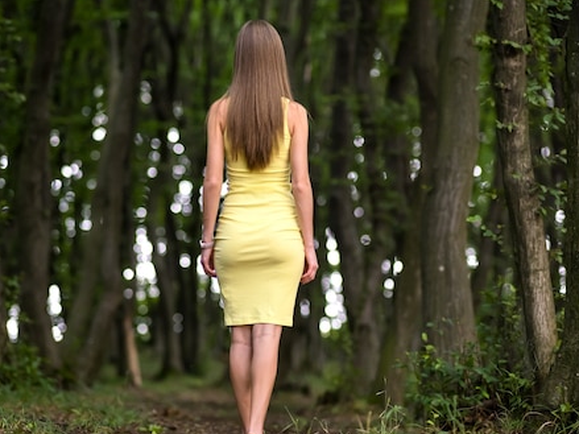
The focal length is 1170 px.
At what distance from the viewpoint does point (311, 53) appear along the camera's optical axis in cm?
2534

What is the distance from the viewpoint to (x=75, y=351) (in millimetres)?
16058

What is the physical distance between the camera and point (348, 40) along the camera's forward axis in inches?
684

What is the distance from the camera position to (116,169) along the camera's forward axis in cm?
1603

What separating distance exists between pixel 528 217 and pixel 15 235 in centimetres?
1330

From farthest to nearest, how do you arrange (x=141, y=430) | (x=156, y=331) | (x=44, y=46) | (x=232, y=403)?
(x=156, y=331) > (x=232, y=403) > (x=44, y=46) > (x=141, y=430)

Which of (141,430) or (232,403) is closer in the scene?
(141,430)

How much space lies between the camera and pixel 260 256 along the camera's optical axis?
7340 millimetres

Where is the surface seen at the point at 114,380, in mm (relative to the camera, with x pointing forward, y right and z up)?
(20110, -3015, -2812)

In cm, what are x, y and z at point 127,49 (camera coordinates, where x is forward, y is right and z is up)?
(1620, -224, 231)

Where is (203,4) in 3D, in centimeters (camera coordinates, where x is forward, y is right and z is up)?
(2284, -167, 413)

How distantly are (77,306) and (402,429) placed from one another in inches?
306

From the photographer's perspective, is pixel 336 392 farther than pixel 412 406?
Yes

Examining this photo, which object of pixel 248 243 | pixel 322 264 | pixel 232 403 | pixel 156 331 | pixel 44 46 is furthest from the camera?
pixel 156 331

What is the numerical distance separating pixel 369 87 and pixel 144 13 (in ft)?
10.9

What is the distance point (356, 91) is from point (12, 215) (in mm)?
5414

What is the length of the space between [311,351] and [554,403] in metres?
19.3

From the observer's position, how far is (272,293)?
7363mm

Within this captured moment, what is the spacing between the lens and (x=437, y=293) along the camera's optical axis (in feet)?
35.2

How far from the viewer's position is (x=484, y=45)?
804cm

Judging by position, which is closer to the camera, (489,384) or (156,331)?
(489,384)

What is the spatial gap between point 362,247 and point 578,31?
1113cm

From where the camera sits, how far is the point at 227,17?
24.8 m
